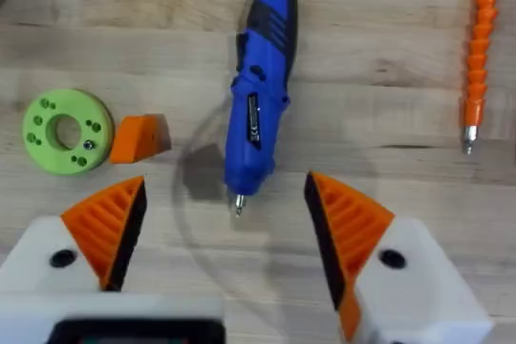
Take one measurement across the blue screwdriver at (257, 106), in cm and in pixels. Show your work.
True size ≈ 4.8 cm
Endpoints: (232, 104), (284, 109)
Size in pixels = √((284 - 232)² + (109 - 104)²) = 52 px
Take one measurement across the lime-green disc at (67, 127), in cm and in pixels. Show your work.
True size ≈ 8.6 cm
Endpoints: (67, 89), (67, 174)
Size in pixels = 174 - 89 = 85 px
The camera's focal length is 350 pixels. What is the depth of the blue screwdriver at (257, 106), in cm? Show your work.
Depth = focal length · true size / size in pixels = 350 · 4.8 / 52 = 32.3 cm
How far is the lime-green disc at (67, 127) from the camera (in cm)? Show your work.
Depth = focal length · true size / size in pixels = 350 · 8.6 / 85 = 35.4 cm
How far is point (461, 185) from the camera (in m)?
0.354
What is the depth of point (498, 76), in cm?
33.9
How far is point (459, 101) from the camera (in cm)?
34.4
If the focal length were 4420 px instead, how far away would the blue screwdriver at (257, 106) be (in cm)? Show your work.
Depth = focal length · true size / size in pixels = 4420 · 4.8 / 52 = 408.0 cm
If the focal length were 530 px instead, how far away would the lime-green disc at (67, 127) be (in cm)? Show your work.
Depth = focal length · true size / size in pixels = 530 · 8.6 / 85 = 53.6 cm
